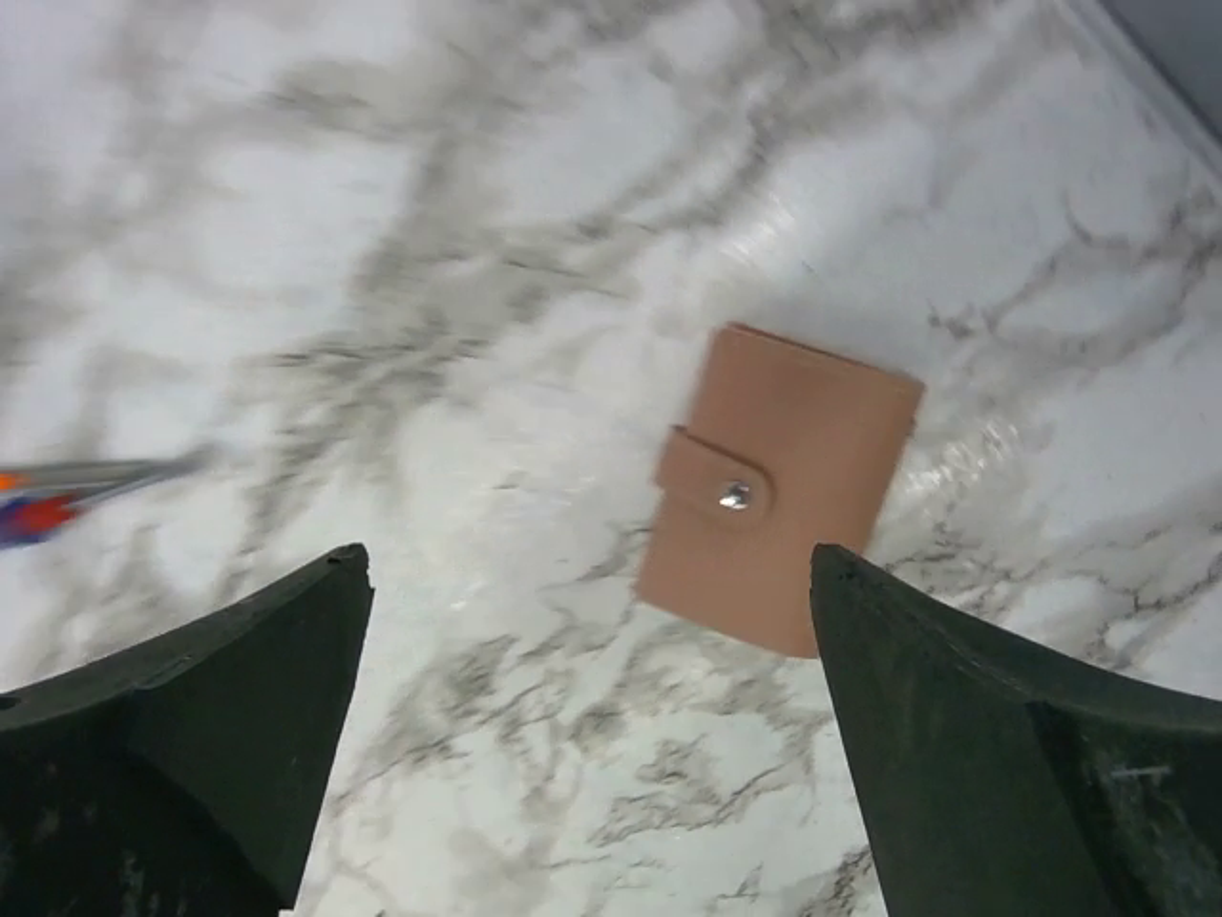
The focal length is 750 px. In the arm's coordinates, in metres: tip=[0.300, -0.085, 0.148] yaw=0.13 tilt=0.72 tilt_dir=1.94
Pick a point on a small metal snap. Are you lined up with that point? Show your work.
Small metal snap: pixel (736, 497)
Going straight down, the gripper lands at: (672, 456)
Offset right in the picture ≈ 0.023 m
Offset up in the picture ≈ -0.013 m
Picture right, in the arm's axes = (cos(yaw), sin(yaw)) = (cos(0.13), sin(0.13)) = (0.992, 0.130)
Picture up, in the arm's axes = (-sin(yaw), cos(yaw)) = (-0.130, 0.992)
Move = offset right · picture right + offset up · picture up = 0.023 · (0.992, 0.130) + (-0.013) · (-0.130, 0.992) = (0.025, -0.010) m
Goal = tip + move = (0.300, -0.085) + (0.025, -0.010) = (0.325, -0.095) m
Length of the move = √(0.025² + (-0.010)²) = 0.027 m
Lined up (within 0.02 m)? 0.027 ≥ 0.02, so no
